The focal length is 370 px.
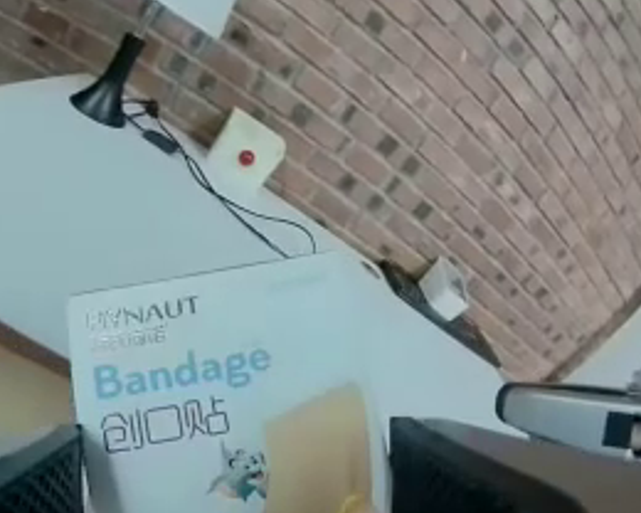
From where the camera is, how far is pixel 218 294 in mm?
93

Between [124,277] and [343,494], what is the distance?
262 mm

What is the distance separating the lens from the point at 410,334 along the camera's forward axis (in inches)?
27.68

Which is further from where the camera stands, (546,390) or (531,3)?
(531,3)

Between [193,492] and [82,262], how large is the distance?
0.246 metres

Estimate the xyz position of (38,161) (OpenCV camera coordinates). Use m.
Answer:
(-0.283, -0.098, 0.301)

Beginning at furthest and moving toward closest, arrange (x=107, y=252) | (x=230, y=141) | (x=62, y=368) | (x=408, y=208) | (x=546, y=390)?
(x=408, y=208) → (x=230, y=141) → (x=62, y=368) → (x=107, y=252) → (x=546, y=390)

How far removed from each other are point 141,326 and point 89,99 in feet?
1.727

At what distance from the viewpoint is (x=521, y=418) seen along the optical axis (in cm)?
20.9

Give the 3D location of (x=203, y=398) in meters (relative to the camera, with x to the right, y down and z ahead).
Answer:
(-0.028, 0.036, 0.086)

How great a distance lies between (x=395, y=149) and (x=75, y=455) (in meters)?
0.823

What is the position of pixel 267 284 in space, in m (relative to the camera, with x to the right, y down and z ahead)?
(-0.014, 0.007, 0.096)

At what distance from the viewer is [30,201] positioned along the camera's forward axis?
25.8 cm

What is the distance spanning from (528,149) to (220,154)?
732 millimetres

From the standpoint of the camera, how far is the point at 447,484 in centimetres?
7.1

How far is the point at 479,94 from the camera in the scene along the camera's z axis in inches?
30.76

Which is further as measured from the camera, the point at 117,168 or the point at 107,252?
the point at 117,168

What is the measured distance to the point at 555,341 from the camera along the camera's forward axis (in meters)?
1.261

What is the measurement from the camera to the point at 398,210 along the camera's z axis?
0.887 meters

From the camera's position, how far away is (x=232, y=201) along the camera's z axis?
592 millimetres

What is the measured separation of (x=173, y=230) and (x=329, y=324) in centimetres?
34.4

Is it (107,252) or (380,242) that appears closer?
(107,252)

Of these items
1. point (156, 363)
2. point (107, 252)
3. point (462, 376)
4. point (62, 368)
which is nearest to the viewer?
point (156, 363)
